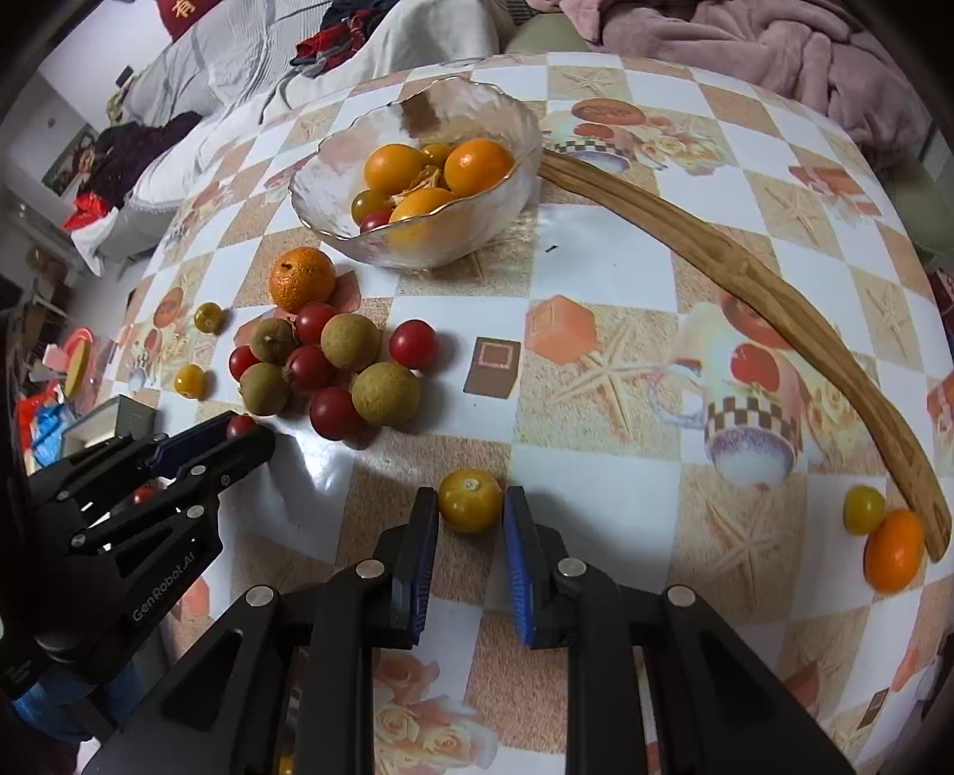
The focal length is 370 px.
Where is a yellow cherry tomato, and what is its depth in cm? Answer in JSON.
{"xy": [470, 499], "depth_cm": 11.6}
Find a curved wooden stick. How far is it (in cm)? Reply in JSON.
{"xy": [776, 310], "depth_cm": 11.5}
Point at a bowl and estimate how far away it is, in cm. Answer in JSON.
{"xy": [507, 203], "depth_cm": 13.1}
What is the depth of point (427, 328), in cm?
14.4
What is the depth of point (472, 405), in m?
0.146
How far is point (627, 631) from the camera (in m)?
0.053
